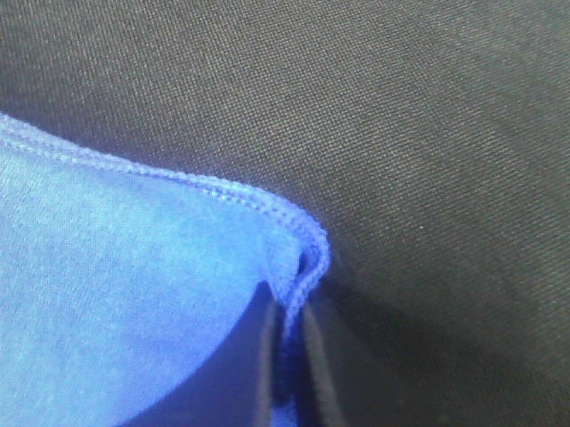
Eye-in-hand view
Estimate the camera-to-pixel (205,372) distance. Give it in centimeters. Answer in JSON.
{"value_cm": 7.5}
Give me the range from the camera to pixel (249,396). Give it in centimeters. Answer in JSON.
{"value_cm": 6.7}
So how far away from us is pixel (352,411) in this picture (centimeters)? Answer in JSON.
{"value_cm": 6.3}
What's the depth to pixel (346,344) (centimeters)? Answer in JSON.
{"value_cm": 8.5}
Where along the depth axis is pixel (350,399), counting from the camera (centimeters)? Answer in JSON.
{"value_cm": 6.6}
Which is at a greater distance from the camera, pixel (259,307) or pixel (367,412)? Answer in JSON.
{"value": "pixel (259,307)"}
